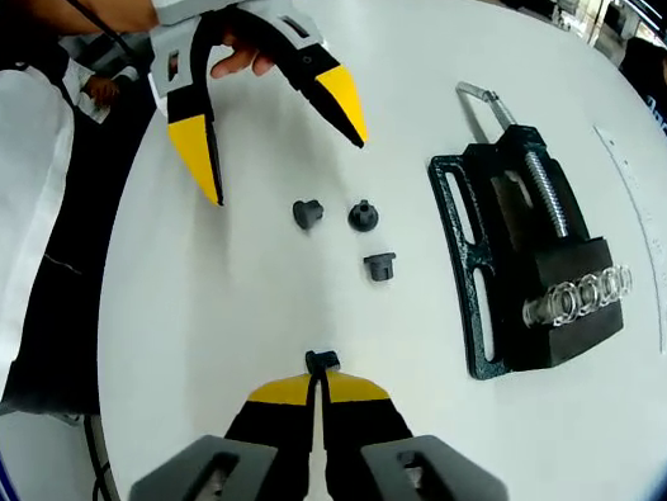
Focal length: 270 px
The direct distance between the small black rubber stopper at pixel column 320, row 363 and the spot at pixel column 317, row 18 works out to 0.45 metres.
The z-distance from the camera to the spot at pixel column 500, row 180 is 0.15 metres.
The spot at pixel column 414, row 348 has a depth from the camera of 0.14 metres.
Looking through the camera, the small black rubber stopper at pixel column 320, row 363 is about 0.13 metres away.
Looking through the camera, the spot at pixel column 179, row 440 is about 0.13 metres away.
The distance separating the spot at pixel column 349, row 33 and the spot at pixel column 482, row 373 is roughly 0.39 metres.
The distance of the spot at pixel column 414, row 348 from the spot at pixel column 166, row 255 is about 0.18 metres.
